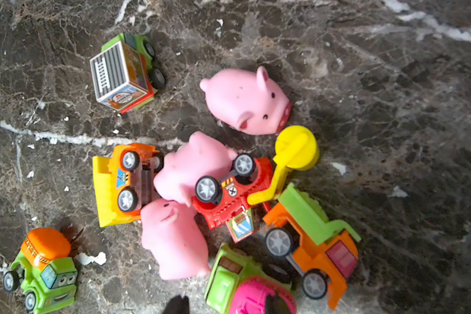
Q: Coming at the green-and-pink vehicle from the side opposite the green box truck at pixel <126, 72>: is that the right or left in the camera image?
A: Right
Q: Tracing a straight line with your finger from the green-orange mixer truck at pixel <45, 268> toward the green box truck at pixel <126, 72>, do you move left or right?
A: Right
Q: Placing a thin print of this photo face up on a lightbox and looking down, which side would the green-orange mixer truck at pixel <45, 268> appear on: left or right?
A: Left
